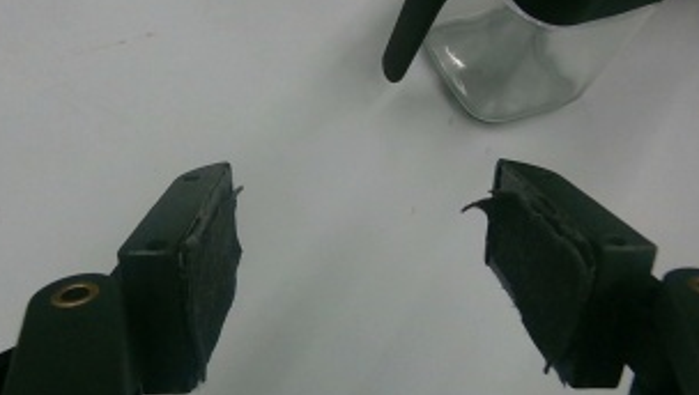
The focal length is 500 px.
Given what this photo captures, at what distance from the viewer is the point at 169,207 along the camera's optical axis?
0.086 m

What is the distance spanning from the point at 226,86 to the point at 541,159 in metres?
0.155

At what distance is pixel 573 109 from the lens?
260 mm

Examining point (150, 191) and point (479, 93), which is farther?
point (479, 93)

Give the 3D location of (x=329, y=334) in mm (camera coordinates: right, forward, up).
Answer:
(-8, 191, -53)

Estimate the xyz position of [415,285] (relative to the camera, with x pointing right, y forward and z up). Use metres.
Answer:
(0.027, 0.204, -0.036)

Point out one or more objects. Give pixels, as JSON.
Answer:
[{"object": "jar", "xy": [518, 63]}]

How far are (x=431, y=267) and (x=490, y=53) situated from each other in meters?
0.125

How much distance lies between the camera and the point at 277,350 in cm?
18.5

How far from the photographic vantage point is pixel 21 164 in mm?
205

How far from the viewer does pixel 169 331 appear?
0.246 feet

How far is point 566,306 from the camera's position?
80mm

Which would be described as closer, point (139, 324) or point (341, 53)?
point (139, 324)

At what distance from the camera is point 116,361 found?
2.31 inches

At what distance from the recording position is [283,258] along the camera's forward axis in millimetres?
202

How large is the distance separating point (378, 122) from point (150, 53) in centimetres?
11.6

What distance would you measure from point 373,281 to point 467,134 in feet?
0.293
